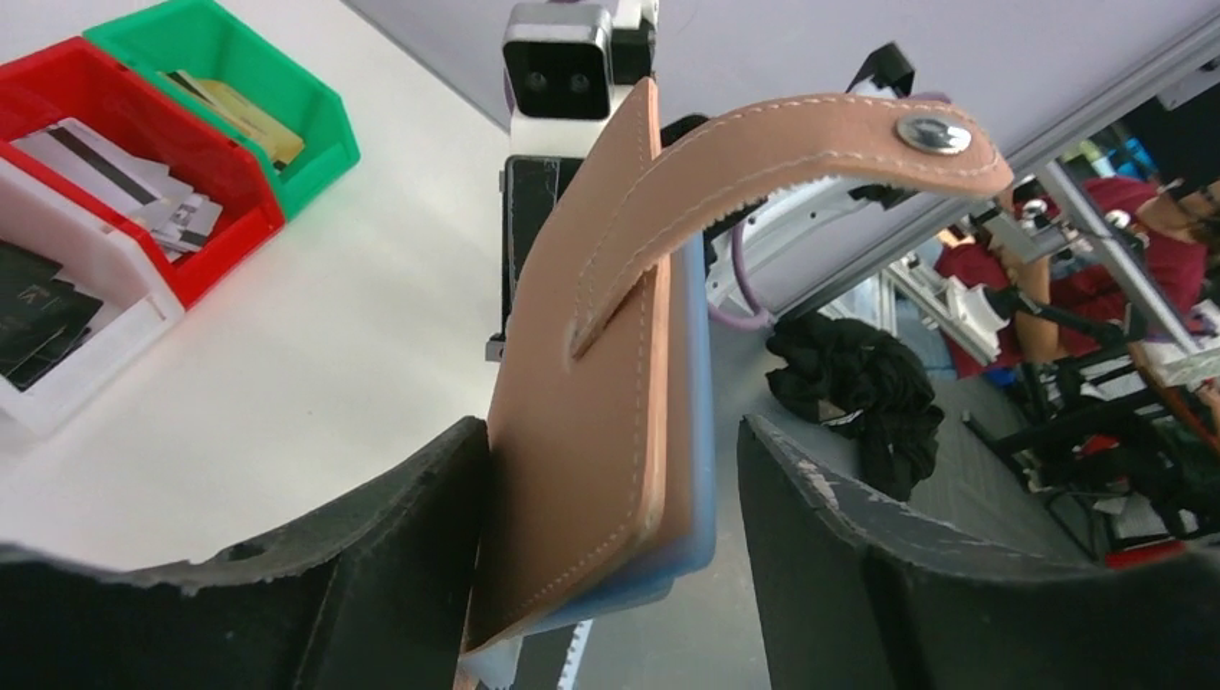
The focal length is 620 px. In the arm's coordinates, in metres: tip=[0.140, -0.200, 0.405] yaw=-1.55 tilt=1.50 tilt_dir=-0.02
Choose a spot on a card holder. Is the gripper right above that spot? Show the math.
Card holder: at (590, 433)
Spot straight below the gripper: (612, 424)
Offset right in the picture ≈ -0.023 m
Offset up in the picture ≈ -0.022 m
Picture right, in the arm's axes = (cos(yaw), sin(yaw)) = (cos(-1.55), sin(-1.55)) = (0.021, -1.000)
Picture up, in the arm's axes = (-sin(yaw), cos(yaw)) = (1.000, 0.021)
Move = offset right × picture right + offset up × picture up = -0.023 × (0.021, -1.000) + (-0.022) × (1.000, 0.021) = (-0.022, 0.023) m
New position = tip + move = (0.140, -0.200) + (-0.022, 0.023) = (0.118, -0.177) m
Distance to move = √((-0.022)² + 0.023²) = 0.032 m
Lined up (within 0.02 m)? 0.032 ≥ 0.02, so no
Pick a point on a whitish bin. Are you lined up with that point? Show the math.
Whitish bin: at (72, 390)
Spot straight below the gripper: (612, 424)
Offset right in the picture ≈ -0.177 m
Offset up in the picture ≈ 0.132 m
Picture right, in the arm's axes = (cos(yaw), sin(yaw)) = (cos(-1.55), sin(-1.55)) = (0.021, -1.000)
Picture up, in the arm's axes = (-sin(yaw), cos(yaw)) = (1.000, 0.021)
Move = offset right × picture right + offset up × picture up = -0.177 × (0.021, -1.000) + 0.132 × (1.000, 0.021) = (0.128, 0.180) m
New position = tip + move = (0.140, -0.200) + (0.128, 0.180) = (0.268, -0.020) m
Distance to move = √(0.128² + 0.180²) = 0.221 m
Lined up (within 0.02 m)? 0.221 ≥ 0.02, so no
